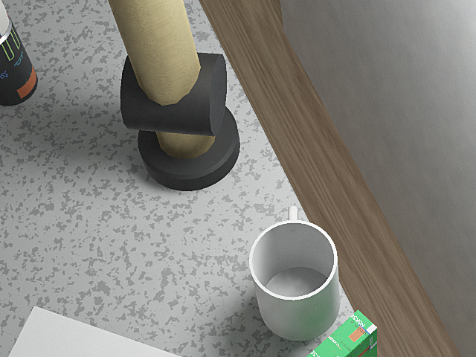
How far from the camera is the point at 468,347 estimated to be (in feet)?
6.013

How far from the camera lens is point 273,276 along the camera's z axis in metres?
1.165

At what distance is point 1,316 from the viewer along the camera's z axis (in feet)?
3.883

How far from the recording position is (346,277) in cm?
200.8

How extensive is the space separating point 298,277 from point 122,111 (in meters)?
0.264

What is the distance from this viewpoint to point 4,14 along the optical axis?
1.212m

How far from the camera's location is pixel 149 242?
3.967ft

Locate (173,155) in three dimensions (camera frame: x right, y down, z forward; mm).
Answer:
(-74, -26, 1218)

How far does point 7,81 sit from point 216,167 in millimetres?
283

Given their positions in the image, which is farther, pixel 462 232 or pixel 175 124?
pixel 462 232

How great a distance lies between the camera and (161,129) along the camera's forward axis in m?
1.150

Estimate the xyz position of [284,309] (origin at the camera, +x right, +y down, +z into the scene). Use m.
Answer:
(0.046, 0.130, 1.059)

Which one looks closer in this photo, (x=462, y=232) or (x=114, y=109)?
(x=114, y=109)

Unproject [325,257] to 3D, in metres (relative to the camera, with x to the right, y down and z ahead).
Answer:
(0.092, 0.083, 1.116)

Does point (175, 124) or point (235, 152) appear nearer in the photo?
point (175, 124)

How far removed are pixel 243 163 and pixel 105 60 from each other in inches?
9.46

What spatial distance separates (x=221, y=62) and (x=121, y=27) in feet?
0.538

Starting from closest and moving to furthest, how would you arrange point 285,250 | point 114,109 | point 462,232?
point 285,250, point 114,109, point 462,232

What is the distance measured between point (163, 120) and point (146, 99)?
29mm

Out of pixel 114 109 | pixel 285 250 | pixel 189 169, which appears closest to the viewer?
pixel 285 250

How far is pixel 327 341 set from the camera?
103.8 centimetres

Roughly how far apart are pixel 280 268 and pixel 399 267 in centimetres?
88.7

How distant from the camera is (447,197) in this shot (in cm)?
160.1
